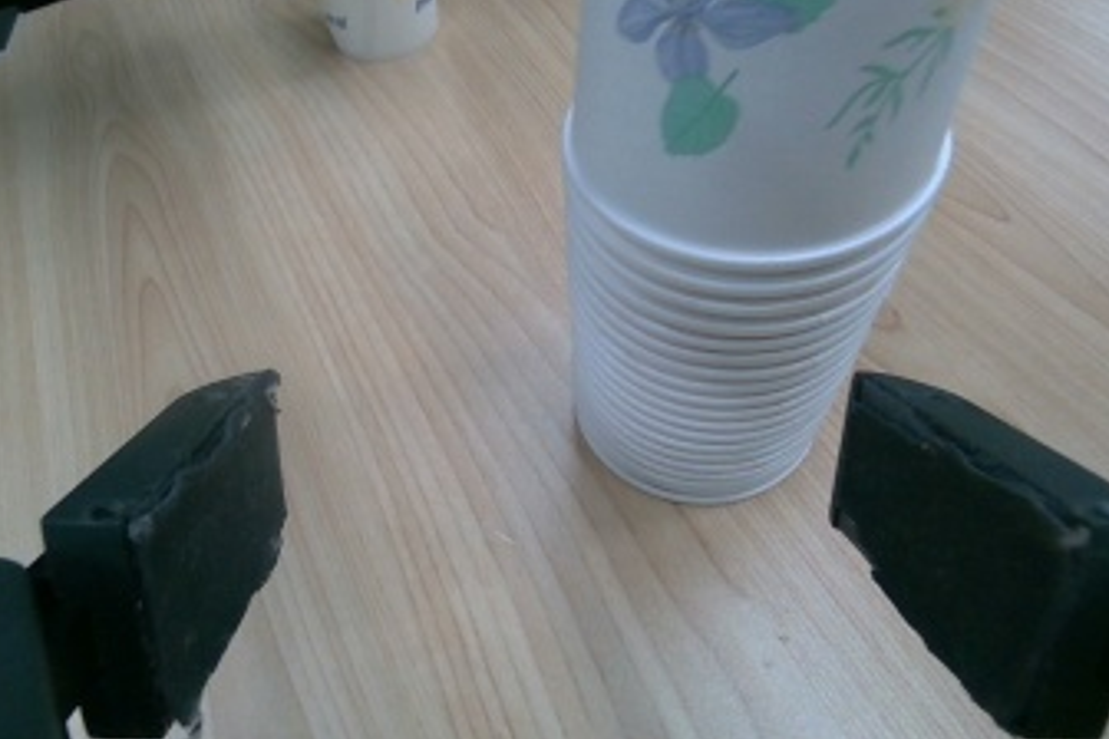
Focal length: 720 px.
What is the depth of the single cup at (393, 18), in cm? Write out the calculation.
Physical size: about 5.2 cm
Edges: (325, 18), (437, 18)
Apparent size = 437 - 325 = 112 px
Distance from the camera = focal length * physical size / apparent size = 720 * 5.2 / 112 = 33.4 cm
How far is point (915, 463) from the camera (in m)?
0.078
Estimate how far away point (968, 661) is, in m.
0.073
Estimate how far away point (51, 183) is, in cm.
32.2
